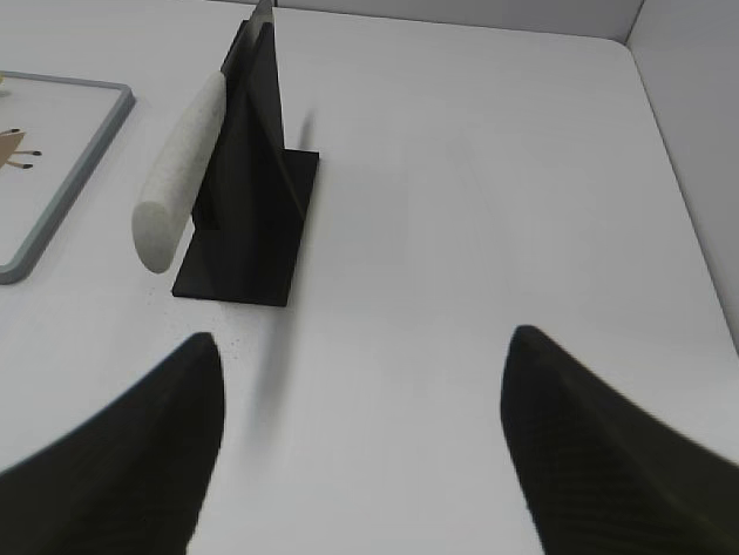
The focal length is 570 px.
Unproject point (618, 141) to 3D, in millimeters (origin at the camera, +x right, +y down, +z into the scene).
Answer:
(224, -123, 516)

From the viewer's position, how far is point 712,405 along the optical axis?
14.32 inches

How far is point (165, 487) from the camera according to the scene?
9.1cm

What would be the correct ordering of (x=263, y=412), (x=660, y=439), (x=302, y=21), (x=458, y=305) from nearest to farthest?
(x=660, y=439) → (x=263, y=412) → (x=458, y=305) → (x=302, y=21)

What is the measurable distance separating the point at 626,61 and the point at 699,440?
414 mm

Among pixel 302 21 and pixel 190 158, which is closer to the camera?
pixel 190 158

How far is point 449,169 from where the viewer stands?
484 mm

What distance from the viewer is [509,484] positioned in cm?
32.9

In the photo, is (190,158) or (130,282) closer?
(190,158)

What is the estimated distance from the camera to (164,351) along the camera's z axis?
370 mm

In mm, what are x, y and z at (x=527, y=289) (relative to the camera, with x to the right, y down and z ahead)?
(112, 8, 411)

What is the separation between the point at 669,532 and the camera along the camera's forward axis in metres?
0.063

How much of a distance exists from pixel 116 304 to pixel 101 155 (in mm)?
154

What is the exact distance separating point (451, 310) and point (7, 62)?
480mm

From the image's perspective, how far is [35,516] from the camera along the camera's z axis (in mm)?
63

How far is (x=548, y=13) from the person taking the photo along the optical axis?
61.6cm

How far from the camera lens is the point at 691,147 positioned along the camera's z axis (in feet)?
1.574

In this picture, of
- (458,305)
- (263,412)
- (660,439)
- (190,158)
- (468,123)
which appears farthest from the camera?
(468,123)

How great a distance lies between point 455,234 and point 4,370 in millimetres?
313

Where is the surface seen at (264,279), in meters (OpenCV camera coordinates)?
(-0.073, 0.002, 0.401)

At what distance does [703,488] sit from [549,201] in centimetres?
42.2

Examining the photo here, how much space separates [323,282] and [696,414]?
0.252 meters

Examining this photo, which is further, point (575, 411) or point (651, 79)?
point (651, 79)
